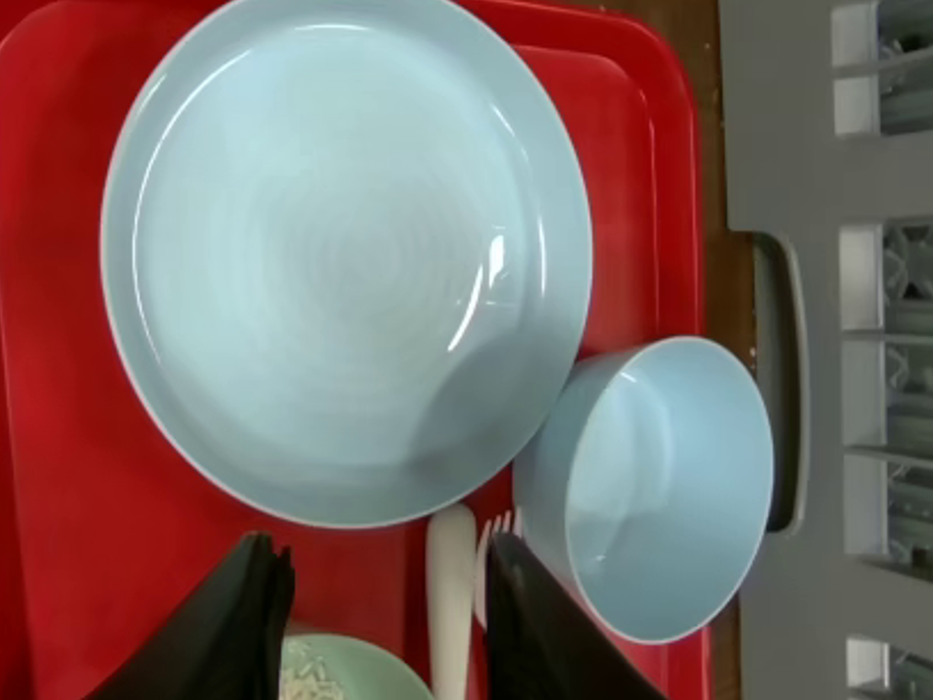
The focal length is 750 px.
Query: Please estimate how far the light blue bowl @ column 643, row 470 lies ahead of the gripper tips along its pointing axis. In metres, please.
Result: 0.201
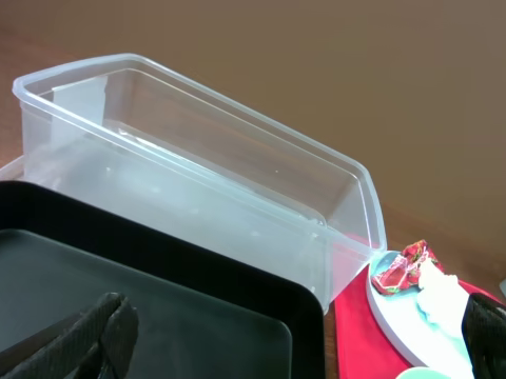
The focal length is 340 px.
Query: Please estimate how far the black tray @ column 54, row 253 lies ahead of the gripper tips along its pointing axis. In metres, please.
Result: 0.141
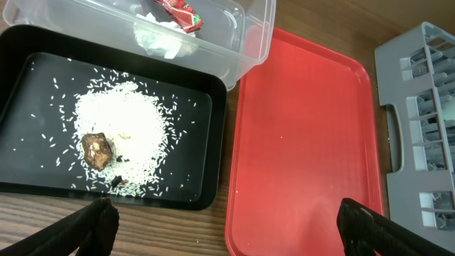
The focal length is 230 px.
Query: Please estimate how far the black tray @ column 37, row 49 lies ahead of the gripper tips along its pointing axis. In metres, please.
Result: 0.233
